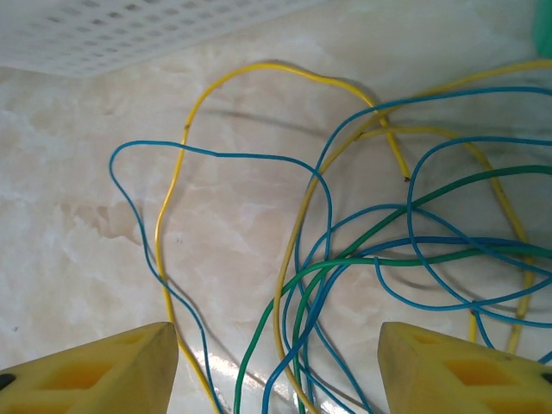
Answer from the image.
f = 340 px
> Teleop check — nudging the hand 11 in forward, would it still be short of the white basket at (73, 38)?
no
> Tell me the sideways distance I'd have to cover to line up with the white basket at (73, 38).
4.0 in left
